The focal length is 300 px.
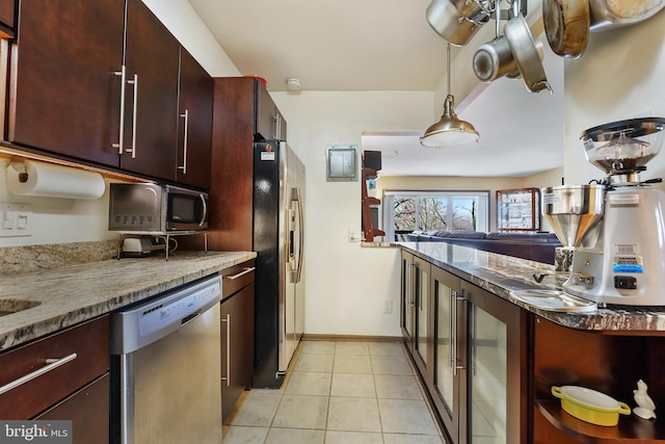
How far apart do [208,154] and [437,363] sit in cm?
196

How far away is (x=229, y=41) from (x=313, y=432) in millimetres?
2731

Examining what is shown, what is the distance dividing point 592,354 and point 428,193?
7.41 metres

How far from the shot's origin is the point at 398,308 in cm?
299

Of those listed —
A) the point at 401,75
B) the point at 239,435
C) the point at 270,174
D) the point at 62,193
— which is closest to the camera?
the point at 62,193

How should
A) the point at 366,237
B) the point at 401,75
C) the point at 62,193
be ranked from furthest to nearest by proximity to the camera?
the point at 366,237 → the point at 401,75 → the point at 62,193

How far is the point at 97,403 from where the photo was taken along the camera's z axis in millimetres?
773

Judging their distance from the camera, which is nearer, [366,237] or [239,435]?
[239,435]

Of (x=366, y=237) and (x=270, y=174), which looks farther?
(x=366, y=237)

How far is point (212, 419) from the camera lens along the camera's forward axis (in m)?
1.31

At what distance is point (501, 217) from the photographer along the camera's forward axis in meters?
7.92

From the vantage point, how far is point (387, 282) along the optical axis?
3.01 m

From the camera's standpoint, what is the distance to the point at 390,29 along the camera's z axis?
214cm

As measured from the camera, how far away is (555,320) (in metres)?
0.74

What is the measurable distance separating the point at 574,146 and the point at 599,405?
1036mm

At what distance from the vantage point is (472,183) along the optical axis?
798cm

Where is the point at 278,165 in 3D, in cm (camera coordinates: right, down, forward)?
(-37, -39, 208)

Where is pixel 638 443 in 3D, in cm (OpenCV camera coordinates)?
(75, 54, 74)

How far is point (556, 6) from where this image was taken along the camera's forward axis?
43.5 inches

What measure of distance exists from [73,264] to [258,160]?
116 cm

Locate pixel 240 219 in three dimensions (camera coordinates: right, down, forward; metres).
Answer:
(-0.64, -0.01, 2.10)

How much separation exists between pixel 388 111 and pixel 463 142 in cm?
110

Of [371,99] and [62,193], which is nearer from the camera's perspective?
[62,193]
